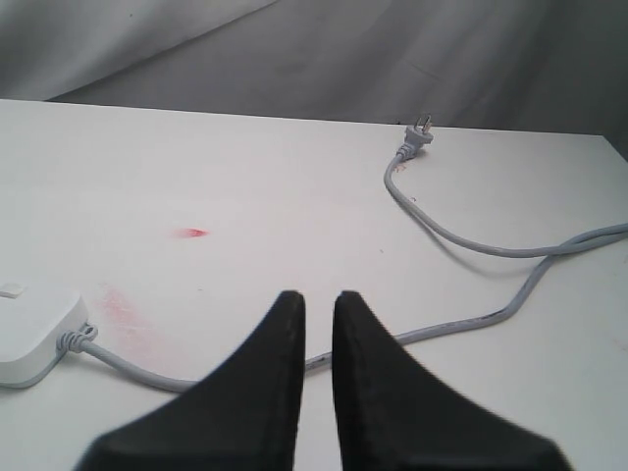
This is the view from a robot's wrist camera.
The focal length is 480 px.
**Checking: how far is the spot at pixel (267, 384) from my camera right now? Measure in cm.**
roughly 7.4 cm

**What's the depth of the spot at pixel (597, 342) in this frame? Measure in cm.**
roughly 35.7 cm

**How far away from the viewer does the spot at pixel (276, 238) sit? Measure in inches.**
roughly 17.7 in

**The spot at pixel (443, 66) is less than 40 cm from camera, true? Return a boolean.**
false

